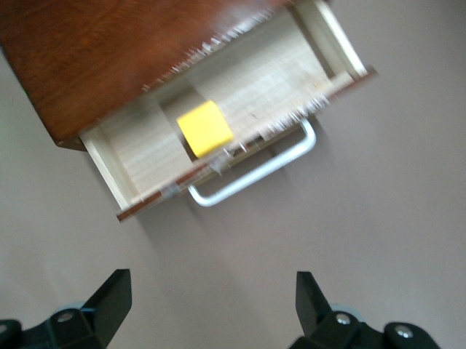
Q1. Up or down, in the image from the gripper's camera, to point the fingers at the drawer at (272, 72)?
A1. up

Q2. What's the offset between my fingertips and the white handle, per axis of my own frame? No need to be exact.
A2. right by 10 centimeters / up by 8 centimeters / forward by 19 centimeters

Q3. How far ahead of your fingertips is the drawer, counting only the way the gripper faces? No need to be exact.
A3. 23 centimeters

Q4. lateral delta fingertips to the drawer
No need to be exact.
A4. right by 6 centimeters

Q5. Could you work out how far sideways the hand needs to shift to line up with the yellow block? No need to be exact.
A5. left by 2 centimeters

